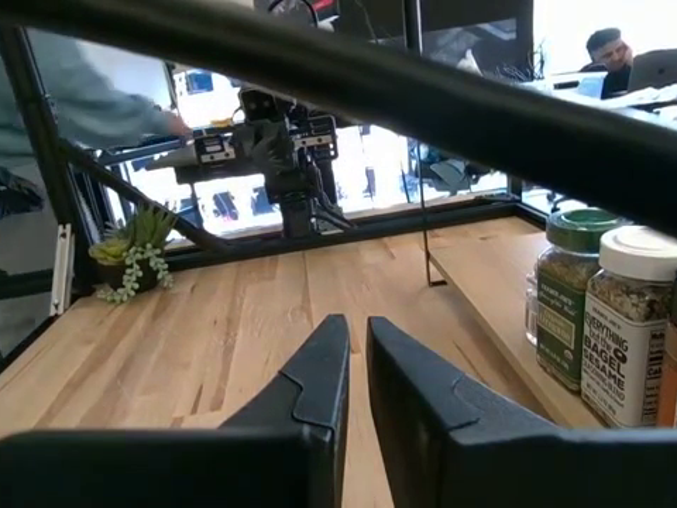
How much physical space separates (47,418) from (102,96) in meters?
0.497

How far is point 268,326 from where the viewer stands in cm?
52.4

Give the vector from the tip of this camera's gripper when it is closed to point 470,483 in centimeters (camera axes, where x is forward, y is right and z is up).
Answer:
(-5.8, 1.0, -0.7)

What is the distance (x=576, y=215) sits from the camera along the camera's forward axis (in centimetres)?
28.0

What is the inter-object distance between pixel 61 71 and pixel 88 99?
51 mm

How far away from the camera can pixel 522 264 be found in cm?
48.6

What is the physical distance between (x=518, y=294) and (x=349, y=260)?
30.7 centimetres

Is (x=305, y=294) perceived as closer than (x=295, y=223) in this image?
Yes

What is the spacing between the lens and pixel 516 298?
424mm

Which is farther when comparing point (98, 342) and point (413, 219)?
point (413, 219)

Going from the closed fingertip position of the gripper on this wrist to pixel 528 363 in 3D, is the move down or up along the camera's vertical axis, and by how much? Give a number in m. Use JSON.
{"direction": "down", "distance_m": 0.059}

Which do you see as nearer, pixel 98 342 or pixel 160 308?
pixel 98 342

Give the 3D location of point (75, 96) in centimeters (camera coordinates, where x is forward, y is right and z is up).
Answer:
(67.5, -40.3, 24.1)

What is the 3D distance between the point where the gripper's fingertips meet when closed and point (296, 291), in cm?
50.6

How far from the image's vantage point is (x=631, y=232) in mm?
243

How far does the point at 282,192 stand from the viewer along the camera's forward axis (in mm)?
722

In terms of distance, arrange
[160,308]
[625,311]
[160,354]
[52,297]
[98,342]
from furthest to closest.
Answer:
1. [52,297]
2. [160,308]
3. [98,342]
4. [160,354]
5. [625,311]

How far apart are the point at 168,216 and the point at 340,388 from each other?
0.695 m

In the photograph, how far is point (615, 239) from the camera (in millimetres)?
236

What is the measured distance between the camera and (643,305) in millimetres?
220

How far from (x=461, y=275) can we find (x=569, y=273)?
218mm

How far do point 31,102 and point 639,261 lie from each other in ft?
2.473

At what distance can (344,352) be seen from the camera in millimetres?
85

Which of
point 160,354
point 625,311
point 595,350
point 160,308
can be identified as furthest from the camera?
point 160,308

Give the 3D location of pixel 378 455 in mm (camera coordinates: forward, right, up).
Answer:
(322, 28, -142)

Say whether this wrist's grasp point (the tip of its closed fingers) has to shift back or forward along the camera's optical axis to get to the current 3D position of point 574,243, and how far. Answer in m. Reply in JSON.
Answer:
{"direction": "forward", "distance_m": 0.152}

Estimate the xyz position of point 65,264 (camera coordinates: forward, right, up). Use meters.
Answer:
(0.683, -0.424, -0.016)
